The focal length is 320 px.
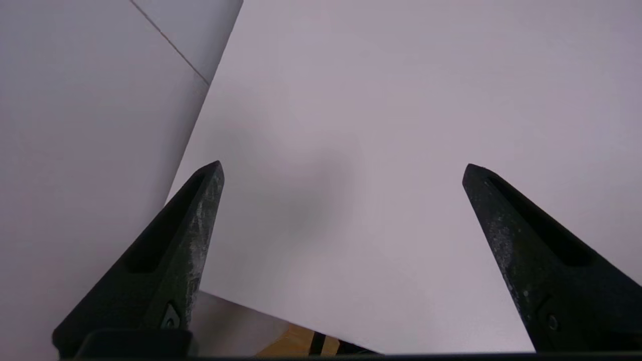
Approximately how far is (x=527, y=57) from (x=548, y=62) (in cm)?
1.7

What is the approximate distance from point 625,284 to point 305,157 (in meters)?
0.243

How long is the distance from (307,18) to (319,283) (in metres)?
0.261

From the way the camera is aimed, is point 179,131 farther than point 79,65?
Yes

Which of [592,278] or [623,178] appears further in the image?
[623,178]

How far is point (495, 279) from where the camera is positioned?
0.245 meters

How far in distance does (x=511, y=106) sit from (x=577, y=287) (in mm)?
248

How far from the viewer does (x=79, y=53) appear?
0.217m

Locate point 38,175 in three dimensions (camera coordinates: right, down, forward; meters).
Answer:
(-0.186, -0.005, 0.211)

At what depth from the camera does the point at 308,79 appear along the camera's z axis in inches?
12.37

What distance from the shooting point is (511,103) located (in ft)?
0.904

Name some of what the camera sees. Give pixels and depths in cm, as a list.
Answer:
- pale wall panel [75, 126]: 22.6 cm
- bare white table [401, 126]: 28.7 cm

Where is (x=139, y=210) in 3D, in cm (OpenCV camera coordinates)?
(-16.9, 2.6, 30.0)

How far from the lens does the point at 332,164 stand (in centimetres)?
28.9

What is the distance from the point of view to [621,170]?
9.79 inches

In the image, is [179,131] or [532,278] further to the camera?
[179,131]

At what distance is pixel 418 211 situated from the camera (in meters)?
0.266

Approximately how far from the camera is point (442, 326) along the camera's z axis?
0.243m
